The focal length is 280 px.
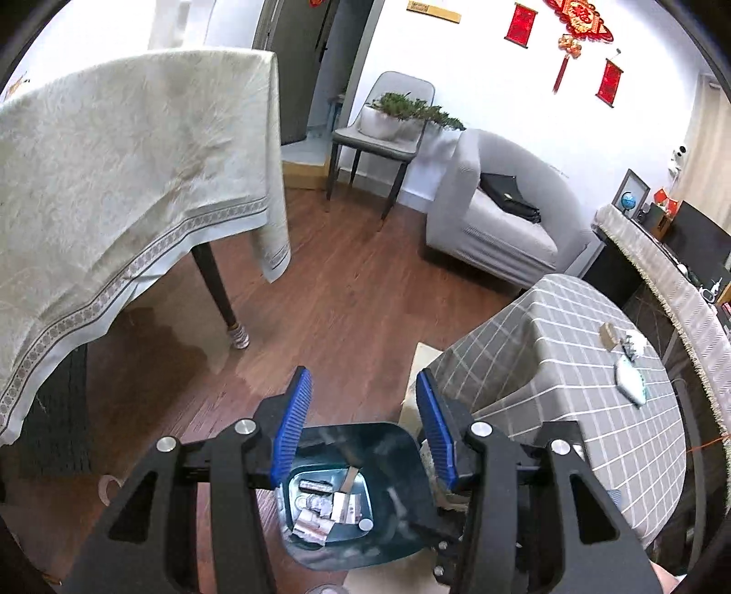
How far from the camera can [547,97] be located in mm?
1009

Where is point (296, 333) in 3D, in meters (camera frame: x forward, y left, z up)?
(0.846, 0.205, -0.094)

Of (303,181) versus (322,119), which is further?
(322,119)

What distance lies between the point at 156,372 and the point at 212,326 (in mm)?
233

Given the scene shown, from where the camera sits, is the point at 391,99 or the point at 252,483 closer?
the point at 252,483

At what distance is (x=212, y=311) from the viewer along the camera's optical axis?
813 millimetres

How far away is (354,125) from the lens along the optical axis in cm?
131.7

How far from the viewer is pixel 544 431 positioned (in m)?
0.14

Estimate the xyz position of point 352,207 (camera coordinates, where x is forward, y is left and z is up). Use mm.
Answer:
(1547, 62, 548)

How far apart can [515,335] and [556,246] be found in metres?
1.05

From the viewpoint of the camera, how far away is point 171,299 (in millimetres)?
795

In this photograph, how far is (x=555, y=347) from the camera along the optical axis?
10.57 inches

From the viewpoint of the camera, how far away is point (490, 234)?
3.500 feet

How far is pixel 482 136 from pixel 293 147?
1711 mm

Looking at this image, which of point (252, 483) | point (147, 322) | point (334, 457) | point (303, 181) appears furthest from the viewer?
point (303, 181)

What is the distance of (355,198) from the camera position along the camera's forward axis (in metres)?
1.64

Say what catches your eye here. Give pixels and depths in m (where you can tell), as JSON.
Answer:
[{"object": "grey checked cloth", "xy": [571, 366], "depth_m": 0.255}, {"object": "cream cloth", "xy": [114, 183]}, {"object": "grey sofa", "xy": [503, 215], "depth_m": 1.084}, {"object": "teal bin", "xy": [402, 475], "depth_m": 0.431}]

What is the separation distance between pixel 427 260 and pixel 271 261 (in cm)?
95.1
